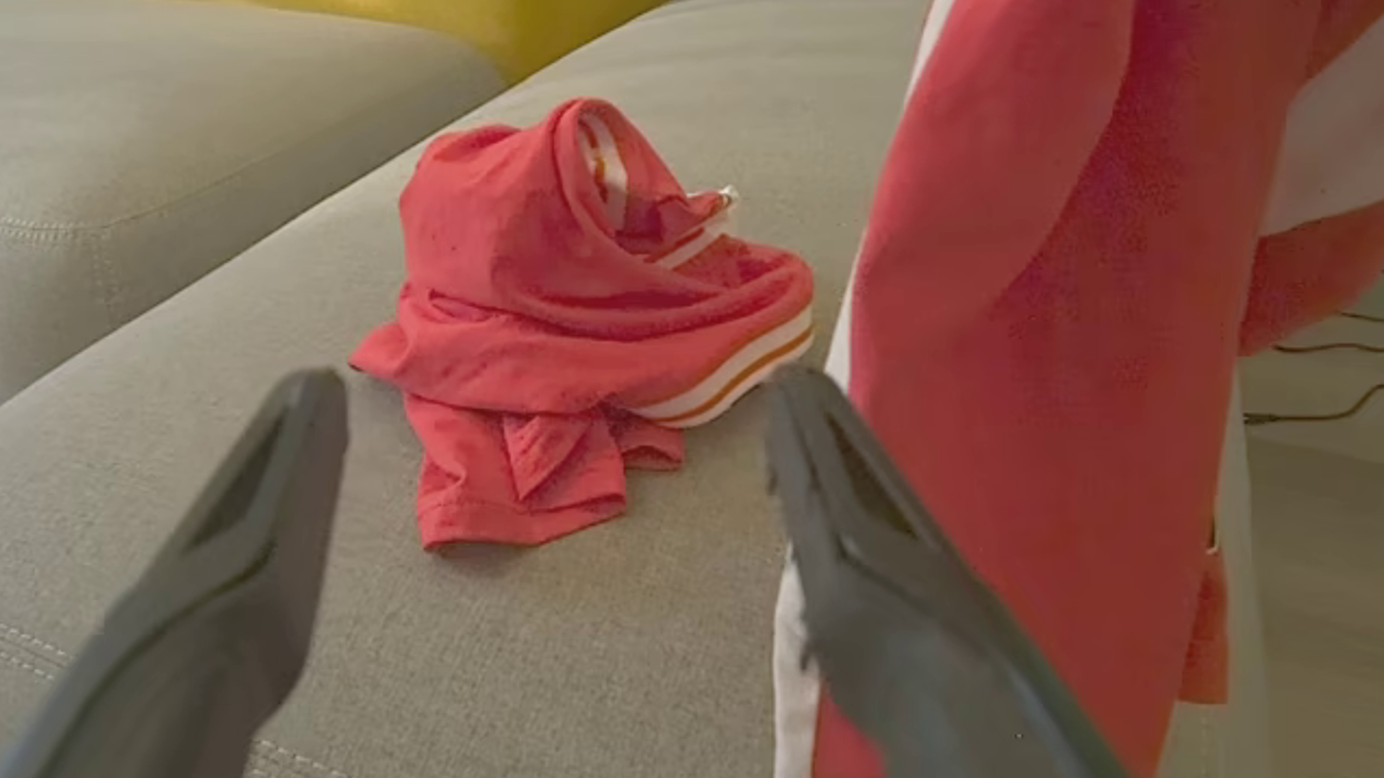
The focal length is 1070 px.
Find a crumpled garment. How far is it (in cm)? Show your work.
Location: (548, 281)
Edges: (408, 181), (671, 468)
Span in the image = √((671 - 408)² + (468 - 181)²) = 389 px
Physical span ≈ 14.5 cm
Distance from the camera = focal length · physical span / span in the image = 1070 · 14.5 / 389 = 39.9 cm
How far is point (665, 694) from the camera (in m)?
0.326
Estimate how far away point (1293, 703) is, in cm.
71.0
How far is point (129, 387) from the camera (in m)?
0.478
